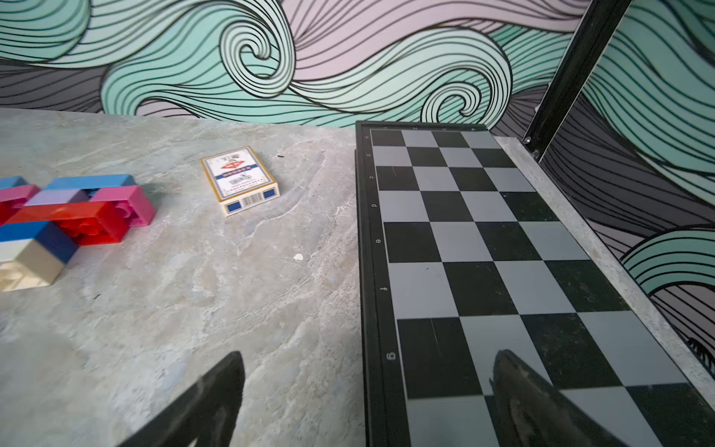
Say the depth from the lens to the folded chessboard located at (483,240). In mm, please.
~202mm
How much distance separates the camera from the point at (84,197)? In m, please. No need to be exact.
~0.22m
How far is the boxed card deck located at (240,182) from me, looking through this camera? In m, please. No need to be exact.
~0.26m
